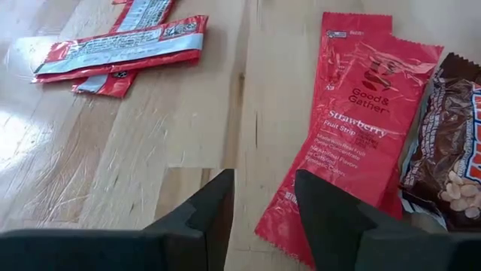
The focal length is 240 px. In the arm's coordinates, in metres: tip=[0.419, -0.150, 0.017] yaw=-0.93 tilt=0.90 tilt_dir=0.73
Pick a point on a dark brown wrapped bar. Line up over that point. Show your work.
Dark brown wrapped bar: pixel (451, 159)
Spot straight below the gripper: (266, 195)
Gap right in the image ≈ 0.085 m
Gap up in the image ≈ 0.008 m
Image right, in the arm's axes = (cos(yaw), sin(yaw)) = (cos(-0.93), sin(-0.93)) = (0.598, -0.802)
Image up, in the arm's axes = (-sin(yaw), cos(yaw)) = (0.802, 0.598)
Move = gap right × image right + gap up × image up = 0.085 × (0.598, -0.802) + 0.008 × (0.802, 0.598) = (0.057, -0.063) m
New position = tip + move = (0.419, -0.150) + (0.057, -0.063) = (0.476, -0.213) m
Length of the move = √(0.057² + (-0.063)²) = 0.085 m
Lined up before moving (within 0.02 m)? 0.085 ≥ 0.02, so no
